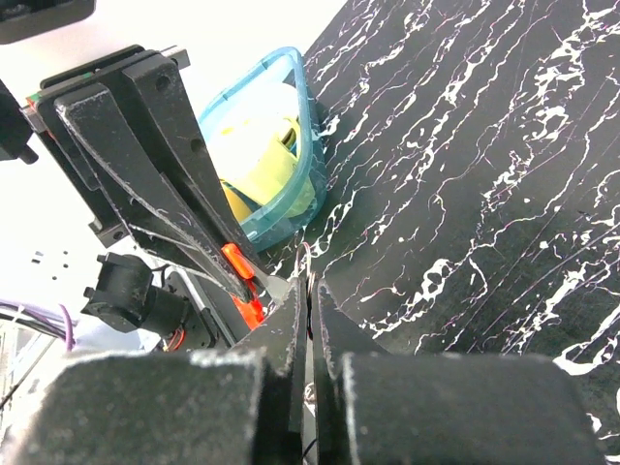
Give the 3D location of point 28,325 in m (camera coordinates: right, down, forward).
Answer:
(-0.555, 0.172, 0.730)

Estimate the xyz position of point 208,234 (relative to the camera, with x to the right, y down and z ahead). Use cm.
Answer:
(-5.3, -0.1, 19.3)

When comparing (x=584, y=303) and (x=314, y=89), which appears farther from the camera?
(x=314, y=89)

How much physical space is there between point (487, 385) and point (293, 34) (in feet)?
2.891

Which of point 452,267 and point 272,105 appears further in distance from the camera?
point 272,105

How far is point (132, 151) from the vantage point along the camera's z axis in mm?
172

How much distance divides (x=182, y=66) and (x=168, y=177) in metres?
0.056

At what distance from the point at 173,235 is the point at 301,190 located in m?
0.253

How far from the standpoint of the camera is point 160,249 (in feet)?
0.712

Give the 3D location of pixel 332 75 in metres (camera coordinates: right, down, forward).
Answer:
(0.033, -0.282, 0.661)

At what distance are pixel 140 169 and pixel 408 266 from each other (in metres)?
0.287

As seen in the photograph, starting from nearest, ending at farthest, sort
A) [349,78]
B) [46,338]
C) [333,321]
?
[333,321]
[349,78]
[46,338]

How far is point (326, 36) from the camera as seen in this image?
74.2 cm

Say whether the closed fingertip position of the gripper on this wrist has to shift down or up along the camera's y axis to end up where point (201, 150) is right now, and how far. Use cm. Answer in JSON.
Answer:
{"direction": "up", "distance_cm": 6.3}

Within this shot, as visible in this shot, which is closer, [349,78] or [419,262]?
[419,262]

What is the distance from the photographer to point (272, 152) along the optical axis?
0.452 meters

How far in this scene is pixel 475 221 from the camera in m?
0.371

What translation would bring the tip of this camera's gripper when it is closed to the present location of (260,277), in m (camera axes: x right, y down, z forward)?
(-0.026, 0.002, 0.045)

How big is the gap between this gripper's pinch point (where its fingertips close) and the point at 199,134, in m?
0.099

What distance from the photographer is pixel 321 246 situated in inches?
18.91

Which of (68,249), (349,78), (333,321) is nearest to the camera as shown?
(333,321)

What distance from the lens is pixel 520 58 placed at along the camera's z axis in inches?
16.95

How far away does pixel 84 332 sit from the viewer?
76.3 cm

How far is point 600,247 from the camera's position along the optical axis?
29.6 centimetres

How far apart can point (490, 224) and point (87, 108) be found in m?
0.334

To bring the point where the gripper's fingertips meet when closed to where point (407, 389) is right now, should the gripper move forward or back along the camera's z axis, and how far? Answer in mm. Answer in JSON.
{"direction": "back", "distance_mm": 114}

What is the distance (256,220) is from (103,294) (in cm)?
21.1
